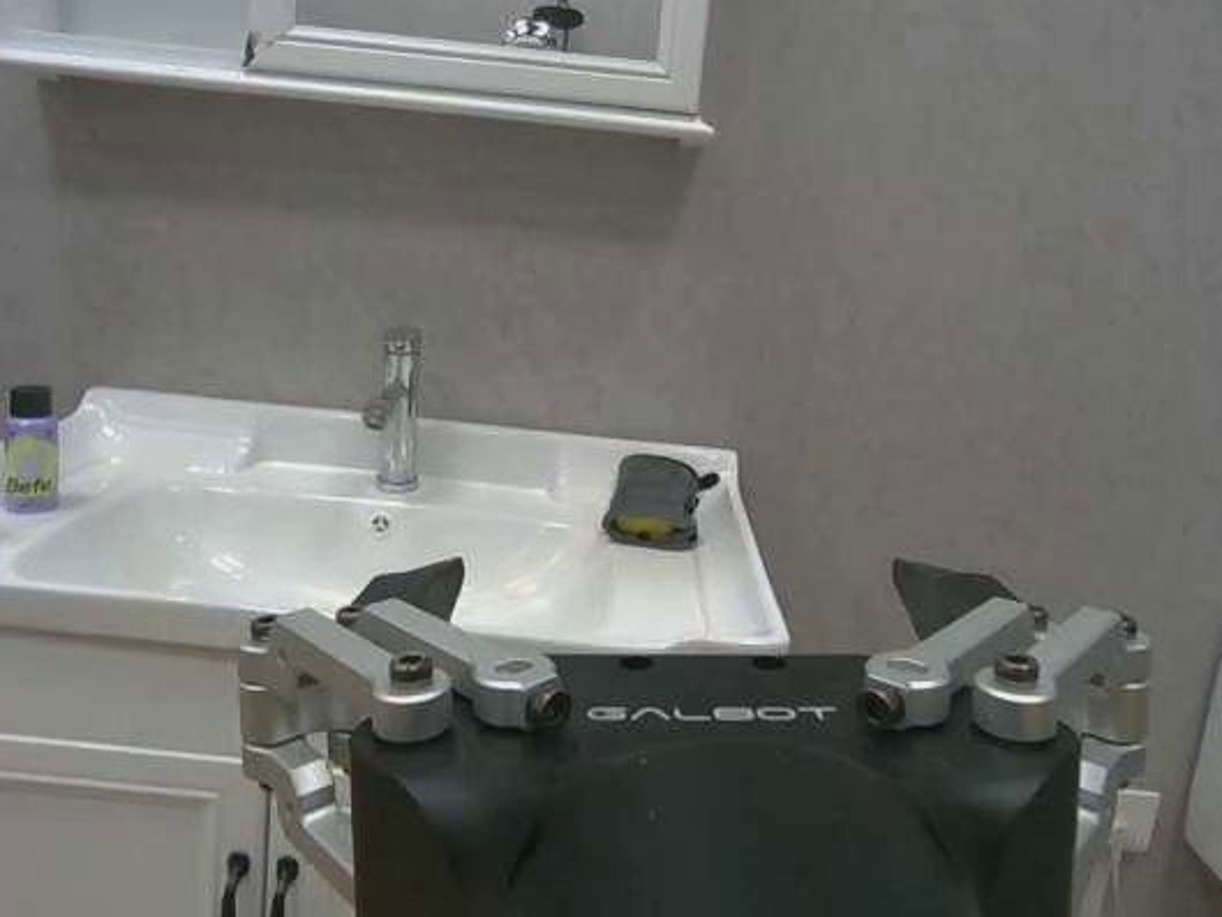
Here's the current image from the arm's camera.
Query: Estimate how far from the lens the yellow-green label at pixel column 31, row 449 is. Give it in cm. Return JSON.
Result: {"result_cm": 85.4}
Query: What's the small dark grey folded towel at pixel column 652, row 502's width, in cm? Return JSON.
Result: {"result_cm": 9.3}
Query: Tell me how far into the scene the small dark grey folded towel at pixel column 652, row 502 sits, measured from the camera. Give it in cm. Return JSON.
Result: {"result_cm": 98.0}
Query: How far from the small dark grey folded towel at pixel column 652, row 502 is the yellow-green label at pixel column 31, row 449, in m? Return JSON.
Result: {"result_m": 0.612}
